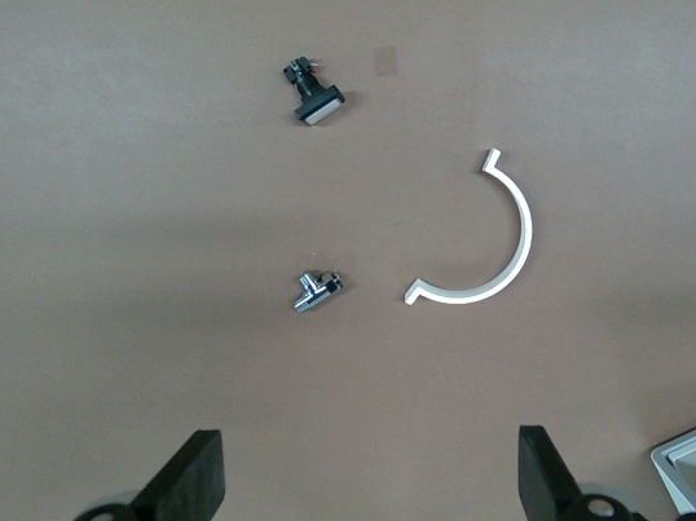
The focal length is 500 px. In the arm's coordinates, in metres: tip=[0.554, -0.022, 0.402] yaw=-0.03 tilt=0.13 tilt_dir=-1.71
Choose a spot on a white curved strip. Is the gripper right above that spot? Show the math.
White curved strip: at (454, 296)
Spot straight below the gripper: (401, 226)
Error right in the image ≈ 0.059 m
Error up in the image ≈ -0.079 m
Image right, in the arm's axes = (cos(yaw), sin(yaw)) = (cos(-0.03), sin(-0.03)) = (1.000, -0.030)
Image up, in the arm's axes = (-sin(yaw), cos(yaw)) = (0.030, 1.000)
Move = error right × image right + error up × image up = 0.059 × (1.000, -0.030) + (-0.079) × (0.030, 1.000) = (0.057, -0.081) m
Goal = tip + move = (0.554, -0.022) + (0.057, -0.081) = (0.611, -0.103) m
Distance to move = √(0.057² + (-0.081)²) = 0.099 m
Lined up (within 0.02 m)? 0.099 ≥ 0.02, so no
